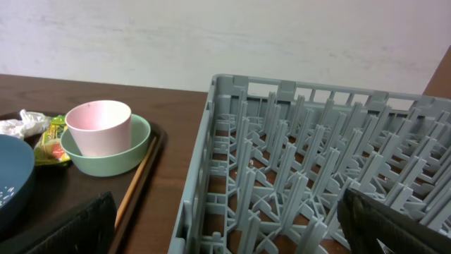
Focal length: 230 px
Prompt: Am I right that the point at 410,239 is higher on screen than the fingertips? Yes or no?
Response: no

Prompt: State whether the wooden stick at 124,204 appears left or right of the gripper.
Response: left

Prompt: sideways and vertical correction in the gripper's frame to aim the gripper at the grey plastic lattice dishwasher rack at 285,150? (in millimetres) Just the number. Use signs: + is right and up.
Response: +74, -71

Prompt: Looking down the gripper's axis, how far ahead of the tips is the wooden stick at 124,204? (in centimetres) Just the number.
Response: 13.9

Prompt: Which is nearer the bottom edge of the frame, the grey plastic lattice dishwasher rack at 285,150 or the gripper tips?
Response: the gripper tips

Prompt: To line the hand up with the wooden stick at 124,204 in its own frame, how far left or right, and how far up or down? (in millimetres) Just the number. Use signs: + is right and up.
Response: -121, -130

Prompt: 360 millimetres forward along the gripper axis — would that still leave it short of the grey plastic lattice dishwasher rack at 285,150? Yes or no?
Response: no

